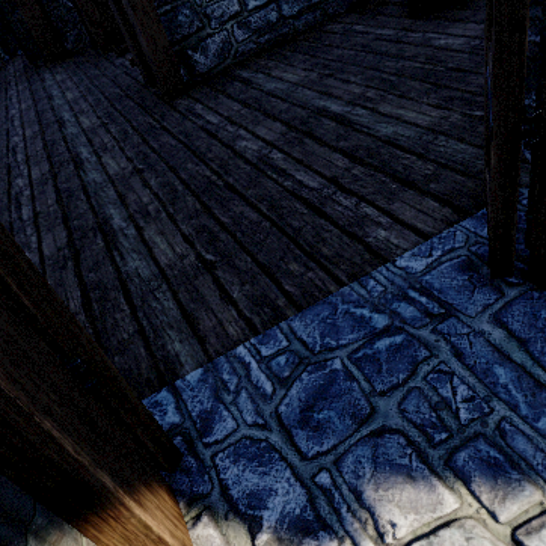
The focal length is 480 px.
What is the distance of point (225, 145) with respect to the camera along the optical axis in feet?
14.4

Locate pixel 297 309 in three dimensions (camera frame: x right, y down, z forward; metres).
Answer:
(0.12, 0.20, 2.38)

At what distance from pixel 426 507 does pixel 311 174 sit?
2.47m

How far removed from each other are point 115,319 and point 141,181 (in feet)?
6.16

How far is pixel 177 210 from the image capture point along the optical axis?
3.67 m

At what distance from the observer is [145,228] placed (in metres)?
3.60

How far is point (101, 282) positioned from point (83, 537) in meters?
2.27

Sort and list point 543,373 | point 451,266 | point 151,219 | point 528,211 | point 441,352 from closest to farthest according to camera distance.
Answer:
point 543,373
point 441,352
point 528,211
point 451,266
point 151,219

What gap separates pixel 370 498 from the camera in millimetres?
1495

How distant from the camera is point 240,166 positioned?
3.93m

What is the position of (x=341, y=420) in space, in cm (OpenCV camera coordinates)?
(26, 56, 177)

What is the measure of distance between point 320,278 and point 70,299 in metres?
1.69

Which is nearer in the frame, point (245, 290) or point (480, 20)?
point (245, 290)

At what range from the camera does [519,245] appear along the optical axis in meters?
2.26

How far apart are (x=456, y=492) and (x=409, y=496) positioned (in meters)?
0.14

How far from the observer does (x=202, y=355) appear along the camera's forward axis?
2.31 metres

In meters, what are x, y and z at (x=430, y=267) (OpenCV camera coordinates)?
(0.74, -0.01, 2.31)

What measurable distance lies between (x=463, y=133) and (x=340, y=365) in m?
1.99

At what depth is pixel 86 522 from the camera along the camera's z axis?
1.15m

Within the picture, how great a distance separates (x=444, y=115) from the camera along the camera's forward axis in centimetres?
353

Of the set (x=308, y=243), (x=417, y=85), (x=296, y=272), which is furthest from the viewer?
(x=417, y=85)

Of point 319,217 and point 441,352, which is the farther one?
point 319,217

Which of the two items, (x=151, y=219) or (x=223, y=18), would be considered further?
(x=223, y=18)
